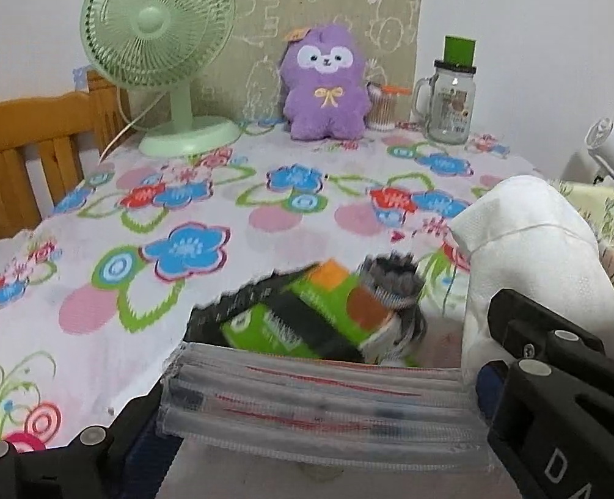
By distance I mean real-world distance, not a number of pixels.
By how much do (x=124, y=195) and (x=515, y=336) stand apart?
456 mm

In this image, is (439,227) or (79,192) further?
(79,192)

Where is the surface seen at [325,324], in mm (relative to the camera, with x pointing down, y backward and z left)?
(36, -178, -9)

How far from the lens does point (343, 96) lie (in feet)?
1.827

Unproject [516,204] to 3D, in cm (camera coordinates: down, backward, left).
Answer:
(-1.8, -13.1, -8.2)

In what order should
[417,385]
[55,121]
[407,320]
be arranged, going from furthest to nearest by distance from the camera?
[55,121]
[407,320]
[417,385]

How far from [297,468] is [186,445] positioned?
6.2cm

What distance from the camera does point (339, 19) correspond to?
23.50 inches

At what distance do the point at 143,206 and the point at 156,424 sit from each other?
369mm

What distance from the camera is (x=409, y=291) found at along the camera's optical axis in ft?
0.699

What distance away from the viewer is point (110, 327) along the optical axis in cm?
25.0

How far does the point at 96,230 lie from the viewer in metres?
0.363

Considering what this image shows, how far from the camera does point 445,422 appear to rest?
9.3 centimetres

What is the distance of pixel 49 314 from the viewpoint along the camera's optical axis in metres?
0.257

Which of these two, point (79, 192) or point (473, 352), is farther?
point (79, 192)

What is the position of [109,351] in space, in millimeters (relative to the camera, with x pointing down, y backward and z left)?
(70, -231, 139)

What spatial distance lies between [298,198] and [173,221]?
0.450 ft

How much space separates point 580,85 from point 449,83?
43.4cm

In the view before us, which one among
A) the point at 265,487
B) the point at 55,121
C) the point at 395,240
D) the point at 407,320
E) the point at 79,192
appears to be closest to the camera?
the point at 265,487

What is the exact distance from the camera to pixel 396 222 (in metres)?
0.369

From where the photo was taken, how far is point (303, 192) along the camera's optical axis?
425 millimetres

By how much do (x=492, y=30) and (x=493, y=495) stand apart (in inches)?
30.73
